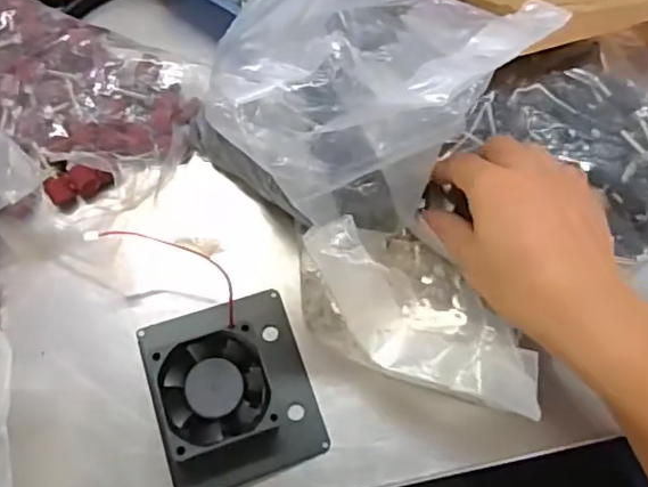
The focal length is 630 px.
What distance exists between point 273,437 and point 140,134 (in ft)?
0.690

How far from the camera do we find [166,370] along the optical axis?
349mm

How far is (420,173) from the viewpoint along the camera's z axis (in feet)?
1.241

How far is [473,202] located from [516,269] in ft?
0.139

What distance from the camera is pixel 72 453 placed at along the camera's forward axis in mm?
376

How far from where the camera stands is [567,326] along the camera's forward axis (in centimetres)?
31.8

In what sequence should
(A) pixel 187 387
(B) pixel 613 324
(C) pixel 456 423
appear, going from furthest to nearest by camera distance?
(C) pixel 456 423 → (A) pixel 187 387 → (B) pixel 613 324

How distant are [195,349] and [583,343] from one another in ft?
0.662

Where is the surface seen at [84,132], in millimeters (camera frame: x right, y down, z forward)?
(-158, -73, 407)

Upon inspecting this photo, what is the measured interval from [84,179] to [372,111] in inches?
8.48

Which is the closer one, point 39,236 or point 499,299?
point 499,299

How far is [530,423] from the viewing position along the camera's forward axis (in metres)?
0.384

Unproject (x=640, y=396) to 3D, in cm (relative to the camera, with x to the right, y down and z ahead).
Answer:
(14.7, 7.0, 30.8)

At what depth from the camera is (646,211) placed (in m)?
0.397

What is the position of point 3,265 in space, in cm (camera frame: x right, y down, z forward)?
(-20.5, 1.4, 40.0)

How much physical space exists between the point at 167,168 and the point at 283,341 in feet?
0.440

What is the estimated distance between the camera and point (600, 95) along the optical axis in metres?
0.427

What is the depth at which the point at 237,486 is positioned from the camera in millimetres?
360

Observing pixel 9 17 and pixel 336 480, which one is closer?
pixel 336 480

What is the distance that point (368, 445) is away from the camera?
368 mm

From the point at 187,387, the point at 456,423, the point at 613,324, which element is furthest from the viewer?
the point at 456,423

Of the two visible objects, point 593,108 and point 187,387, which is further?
point 593,108

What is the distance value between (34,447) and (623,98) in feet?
1.407
